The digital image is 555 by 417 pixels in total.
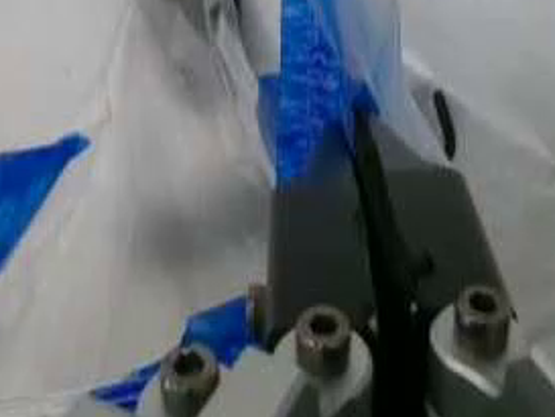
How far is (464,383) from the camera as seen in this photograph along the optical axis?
0.09 meters

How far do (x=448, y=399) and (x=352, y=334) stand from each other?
0.58 inches

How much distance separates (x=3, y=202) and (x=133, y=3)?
0.17 m

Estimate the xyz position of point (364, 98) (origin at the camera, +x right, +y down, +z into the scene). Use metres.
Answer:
(0.019, -0.018, 0.142)

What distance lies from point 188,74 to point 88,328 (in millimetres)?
189

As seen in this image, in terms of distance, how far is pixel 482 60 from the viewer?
0.36m

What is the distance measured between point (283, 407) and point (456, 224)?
1.85 inches

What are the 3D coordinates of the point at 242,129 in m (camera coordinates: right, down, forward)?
(-0.019, -0.034, 0.375)

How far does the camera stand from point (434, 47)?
36.8cm

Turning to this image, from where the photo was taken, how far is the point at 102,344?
1.630ft

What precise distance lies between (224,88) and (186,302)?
0.385ft

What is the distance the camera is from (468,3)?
0.35 meters

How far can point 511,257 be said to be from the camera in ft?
1.12

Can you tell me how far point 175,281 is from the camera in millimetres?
432

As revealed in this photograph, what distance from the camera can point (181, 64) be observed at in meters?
0.38

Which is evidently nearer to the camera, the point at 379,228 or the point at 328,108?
the point at 379,228

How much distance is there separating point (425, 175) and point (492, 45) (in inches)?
10.27

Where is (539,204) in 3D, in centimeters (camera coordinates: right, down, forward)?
(13.3, -0.2, 33.3)

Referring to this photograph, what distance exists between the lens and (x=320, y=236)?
0.11 m
